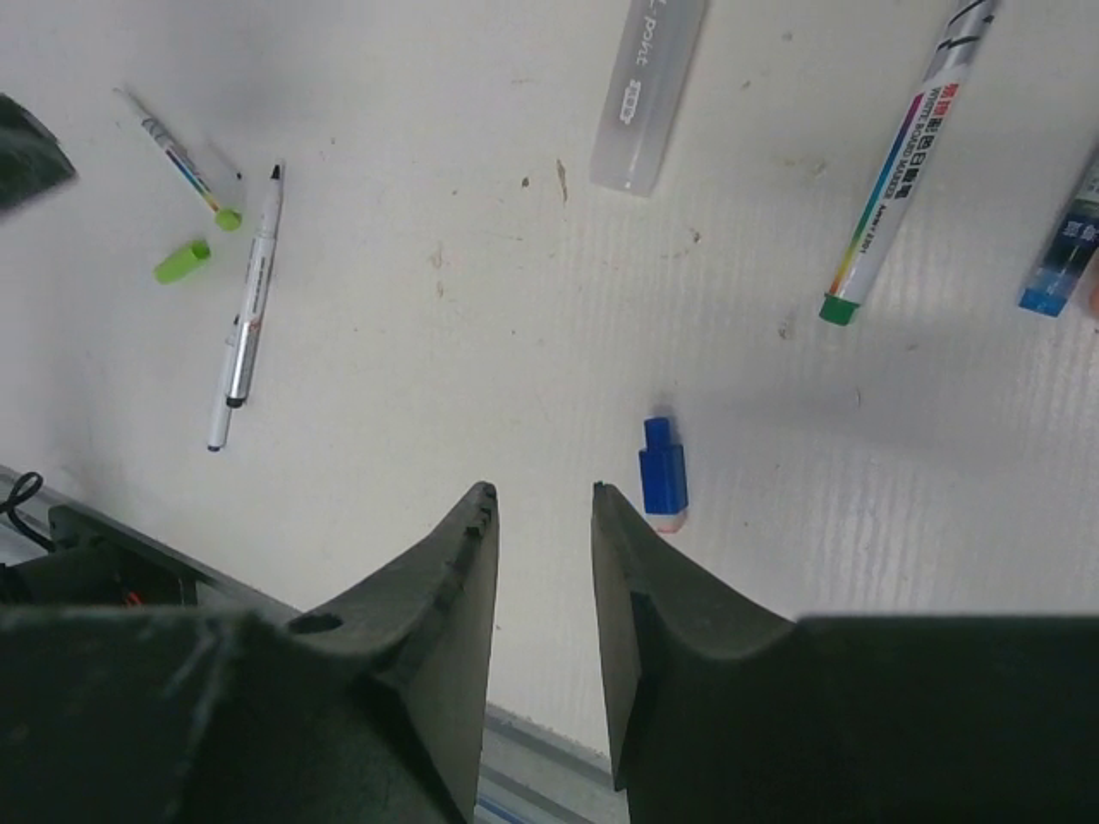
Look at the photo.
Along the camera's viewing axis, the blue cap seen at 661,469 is 231 millimeters out.
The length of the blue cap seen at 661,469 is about 33 millimeters.
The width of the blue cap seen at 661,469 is 15 millimeters.
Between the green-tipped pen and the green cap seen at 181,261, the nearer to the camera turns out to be the green-tipped pen.
